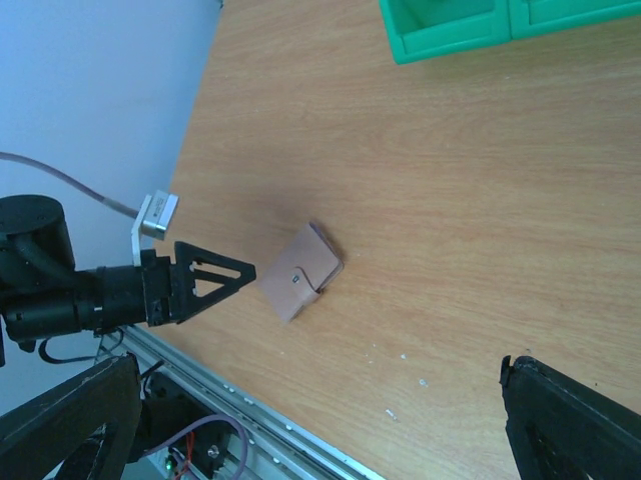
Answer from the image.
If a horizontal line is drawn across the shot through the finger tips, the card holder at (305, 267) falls above it.
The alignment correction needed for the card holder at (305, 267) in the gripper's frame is 18 mm left and 164 mm down.
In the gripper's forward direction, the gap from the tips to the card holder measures 334 mm.
